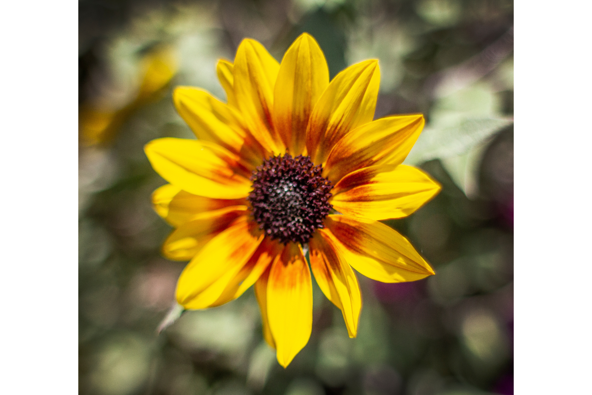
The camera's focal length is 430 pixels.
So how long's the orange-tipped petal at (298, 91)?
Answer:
about 4.3cm
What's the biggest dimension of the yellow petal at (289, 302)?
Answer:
about 4.5cm
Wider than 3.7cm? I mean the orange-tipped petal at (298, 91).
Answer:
no
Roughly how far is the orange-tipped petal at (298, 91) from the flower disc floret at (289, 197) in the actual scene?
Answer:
about 4.0cm
